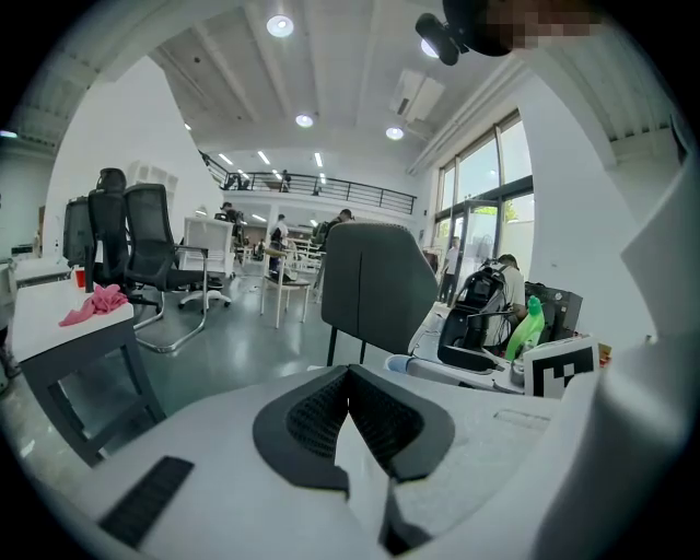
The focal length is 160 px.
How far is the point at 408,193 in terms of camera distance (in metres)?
5.543

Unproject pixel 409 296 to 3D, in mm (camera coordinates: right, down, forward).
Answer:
(173, 46, 460)

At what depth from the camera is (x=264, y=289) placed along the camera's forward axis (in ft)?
5.155

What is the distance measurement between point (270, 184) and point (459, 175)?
6397mm

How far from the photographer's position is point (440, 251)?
426.1cm

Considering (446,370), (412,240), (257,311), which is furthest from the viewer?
(257,311)

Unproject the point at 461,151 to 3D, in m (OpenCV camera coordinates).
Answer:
(3.098, -3.612, 3.360)

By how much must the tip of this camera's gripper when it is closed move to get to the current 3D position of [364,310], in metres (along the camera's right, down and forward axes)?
(0.043, 0.045, 0.440)

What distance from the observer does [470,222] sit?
3.220 meters

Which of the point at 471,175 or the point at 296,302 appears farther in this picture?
the point at 471,175

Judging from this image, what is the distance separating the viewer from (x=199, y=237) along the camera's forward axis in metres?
1.155

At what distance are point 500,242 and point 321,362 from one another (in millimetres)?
3517

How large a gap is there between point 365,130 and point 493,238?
5405 mm

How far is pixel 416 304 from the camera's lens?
1.537 feet

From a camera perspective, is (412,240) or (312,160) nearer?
(412,240)

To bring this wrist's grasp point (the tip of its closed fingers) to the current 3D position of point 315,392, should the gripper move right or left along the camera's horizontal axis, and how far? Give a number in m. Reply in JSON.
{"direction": "left", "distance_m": 0.026}

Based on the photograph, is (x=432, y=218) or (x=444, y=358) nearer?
(x=444, y=358)

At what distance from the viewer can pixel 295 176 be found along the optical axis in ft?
17.410

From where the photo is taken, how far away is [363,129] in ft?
15.027

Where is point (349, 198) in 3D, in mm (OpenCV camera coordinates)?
(-5, -2979, 5578)

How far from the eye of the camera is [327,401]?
82 mm

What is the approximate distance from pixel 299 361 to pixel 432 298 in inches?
37.26

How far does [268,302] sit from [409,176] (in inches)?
247.88

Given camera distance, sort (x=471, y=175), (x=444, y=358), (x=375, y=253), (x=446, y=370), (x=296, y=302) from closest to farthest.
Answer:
(x=446, y=370)
(x=444, y=358)
(x=375, y=253)
(x=296, y=302)
(x=471, y=175)

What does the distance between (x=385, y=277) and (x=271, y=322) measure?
4.608 feet

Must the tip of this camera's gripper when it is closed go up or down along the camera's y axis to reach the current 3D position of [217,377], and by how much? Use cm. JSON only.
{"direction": "down", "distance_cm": 47.2}

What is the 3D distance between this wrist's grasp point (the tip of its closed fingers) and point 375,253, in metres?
0.399
